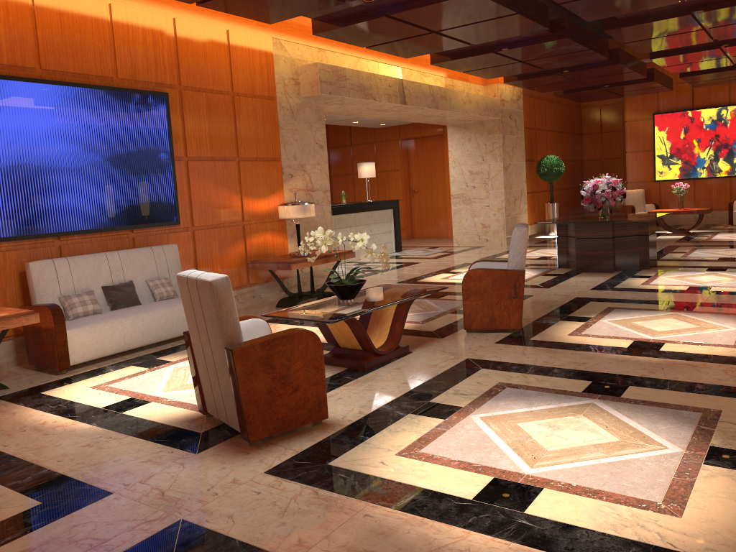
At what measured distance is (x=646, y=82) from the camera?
44.5 ft

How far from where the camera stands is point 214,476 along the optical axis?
318 cm

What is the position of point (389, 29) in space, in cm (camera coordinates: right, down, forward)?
(25, -266, 764)

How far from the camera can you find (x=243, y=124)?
26.2ft

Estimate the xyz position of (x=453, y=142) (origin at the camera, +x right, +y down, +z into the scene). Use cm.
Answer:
(193, -244, 1443)

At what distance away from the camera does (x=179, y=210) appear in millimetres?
7186

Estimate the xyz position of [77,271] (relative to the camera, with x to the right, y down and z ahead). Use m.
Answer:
(-2.69, 0.19, 5.90)

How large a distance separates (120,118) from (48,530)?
470cm

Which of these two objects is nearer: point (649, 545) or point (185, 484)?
point (649, 545)

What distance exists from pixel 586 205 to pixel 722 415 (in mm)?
6416

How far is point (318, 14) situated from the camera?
7.18m

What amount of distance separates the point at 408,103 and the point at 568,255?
3.60m

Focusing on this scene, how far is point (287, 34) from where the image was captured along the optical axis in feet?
28.5

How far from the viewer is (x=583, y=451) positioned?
10.5 ft

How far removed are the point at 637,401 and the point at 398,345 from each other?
196 centimetres

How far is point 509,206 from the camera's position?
1410 cm

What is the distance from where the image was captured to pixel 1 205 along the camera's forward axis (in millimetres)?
5565

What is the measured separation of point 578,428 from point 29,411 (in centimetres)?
361

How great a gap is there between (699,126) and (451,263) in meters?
8.66

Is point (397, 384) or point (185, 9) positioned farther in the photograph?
point (185, 9)

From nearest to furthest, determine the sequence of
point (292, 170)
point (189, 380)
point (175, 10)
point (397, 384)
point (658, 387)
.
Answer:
point (658, 387) → point (397, 384) → point (189, 380) → point (175, 10) → point (292, 170)

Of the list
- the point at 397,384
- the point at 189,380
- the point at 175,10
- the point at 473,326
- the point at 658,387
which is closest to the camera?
the point at 658,387

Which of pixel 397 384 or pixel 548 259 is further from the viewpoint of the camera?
pixel 548 259
